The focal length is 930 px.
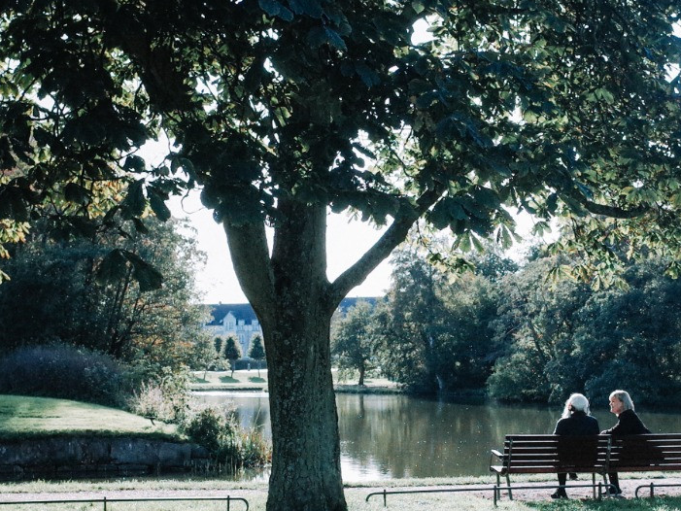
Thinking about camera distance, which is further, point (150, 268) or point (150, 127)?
point (150, 127)

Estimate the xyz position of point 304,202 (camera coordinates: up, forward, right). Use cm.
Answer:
(30, 566, -19)

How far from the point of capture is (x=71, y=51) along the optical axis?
545 cm

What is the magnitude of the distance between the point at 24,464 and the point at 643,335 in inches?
1338

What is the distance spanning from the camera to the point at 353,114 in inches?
210

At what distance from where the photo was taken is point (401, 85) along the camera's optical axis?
17.3ft

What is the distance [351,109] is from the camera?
5.32 metres

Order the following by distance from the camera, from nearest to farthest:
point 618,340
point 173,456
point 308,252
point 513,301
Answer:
1. point 308,252
2. point 173,456
3. point 618,340
4. point 513,301

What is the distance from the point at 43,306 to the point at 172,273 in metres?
4.22

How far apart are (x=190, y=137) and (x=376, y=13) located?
4.10ft

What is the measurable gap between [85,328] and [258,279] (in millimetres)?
22044

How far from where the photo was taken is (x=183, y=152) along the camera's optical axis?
5.33 meters

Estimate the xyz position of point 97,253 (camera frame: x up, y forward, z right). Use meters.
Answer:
(-0.03, 30.71, -7.34)

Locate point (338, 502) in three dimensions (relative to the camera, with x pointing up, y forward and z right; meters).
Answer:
(-2.63, 9.79, 0.00)

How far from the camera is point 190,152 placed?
5.25 m

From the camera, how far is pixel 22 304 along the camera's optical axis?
30042mm

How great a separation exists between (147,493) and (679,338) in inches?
1455

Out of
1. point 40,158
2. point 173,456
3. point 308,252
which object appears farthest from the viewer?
point 173,456

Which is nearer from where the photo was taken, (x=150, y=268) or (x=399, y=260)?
(x=150, y=268)

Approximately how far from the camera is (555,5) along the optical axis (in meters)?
8.17

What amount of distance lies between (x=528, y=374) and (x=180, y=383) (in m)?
25.7

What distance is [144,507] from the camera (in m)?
10.7

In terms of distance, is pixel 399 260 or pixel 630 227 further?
pixel 399 260
